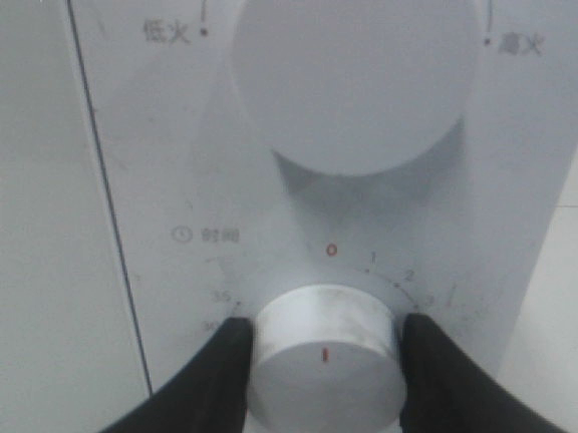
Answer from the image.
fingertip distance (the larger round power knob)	7.0 centimeters
